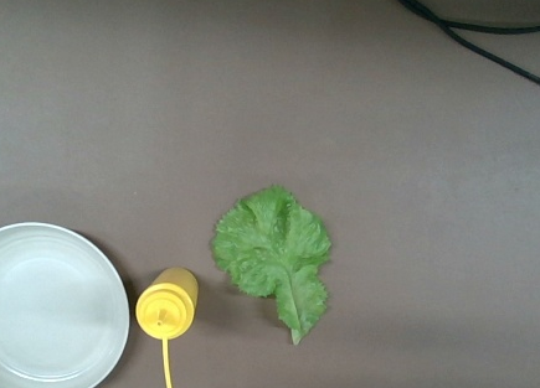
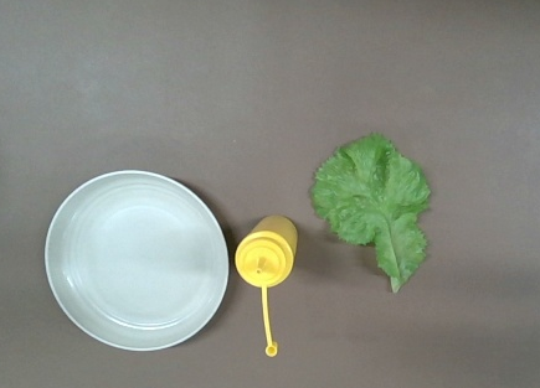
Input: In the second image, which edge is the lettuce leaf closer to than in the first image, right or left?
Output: Right
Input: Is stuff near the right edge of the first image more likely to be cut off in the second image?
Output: Yes
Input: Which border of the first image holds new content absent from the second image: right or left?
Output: Right
